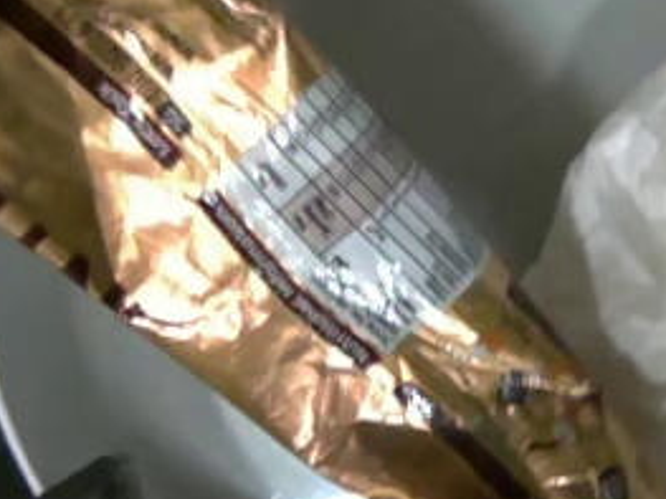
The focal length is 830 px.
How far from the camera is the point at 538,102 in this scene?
130mm

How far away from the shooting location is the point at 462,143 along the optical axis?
5.24 inches

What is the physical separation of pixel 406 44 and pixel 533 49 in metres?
0.020

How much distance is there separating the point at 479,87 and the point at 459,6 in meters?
0.013

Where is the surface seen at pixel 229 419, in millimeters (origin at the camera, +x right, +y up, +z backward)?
(-17, -29, -151)

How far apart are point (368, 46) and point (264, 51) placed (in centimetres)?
3.8

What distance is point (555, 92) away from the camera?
0.130 metres

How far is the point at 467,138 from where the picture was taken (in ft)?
0.435

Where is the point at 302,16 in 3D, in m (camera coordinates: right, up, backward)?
(-0.004, 0.035, -0.125)

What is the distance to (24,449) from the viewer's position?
0.135 m

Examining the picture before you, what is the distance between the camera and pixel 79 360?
13.7 cm

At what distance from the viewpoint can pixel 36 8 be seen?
8.8cm

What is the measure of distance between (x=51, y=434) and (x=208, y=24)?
0.250 ft

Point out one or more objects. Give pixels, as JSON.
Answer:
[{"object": "brown-and-gold wrapper", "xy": [249, 229]}]

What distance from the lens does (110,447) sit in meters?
0.143
